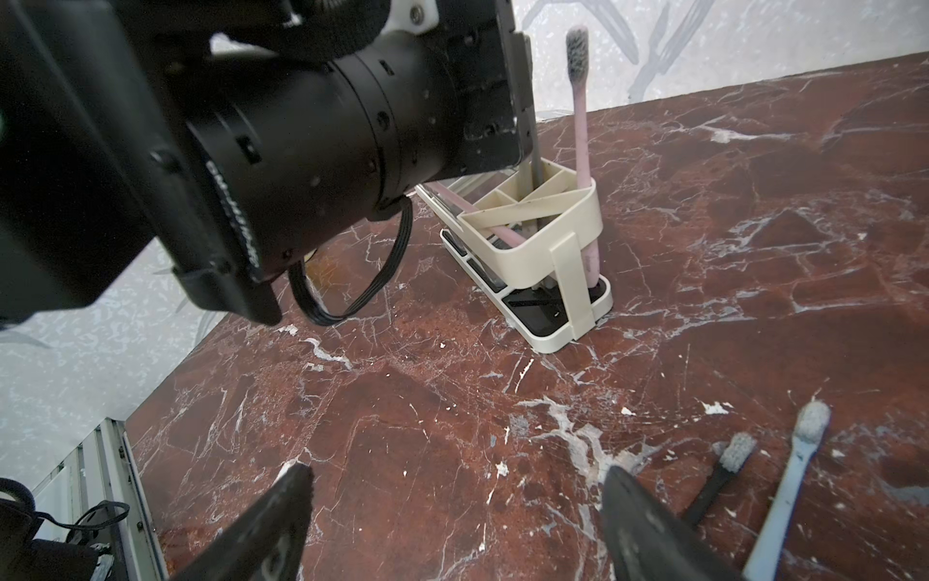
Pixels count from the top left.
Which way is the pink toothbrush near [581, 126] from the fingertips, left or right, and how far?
right 71mm
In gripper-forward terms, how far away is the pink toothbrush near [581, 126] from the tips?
144mm
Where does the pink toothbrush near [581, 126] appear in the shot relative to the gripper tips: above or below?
above
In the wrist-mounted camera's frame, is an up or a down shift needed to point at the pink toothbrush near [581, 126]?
up
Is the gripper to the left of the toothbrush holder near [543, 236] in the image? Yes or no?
yes
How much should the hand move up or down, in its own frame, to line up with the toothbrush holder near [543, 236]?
up 25mm
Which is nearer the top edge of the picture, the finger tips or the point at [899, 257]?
the point at [899, 257]
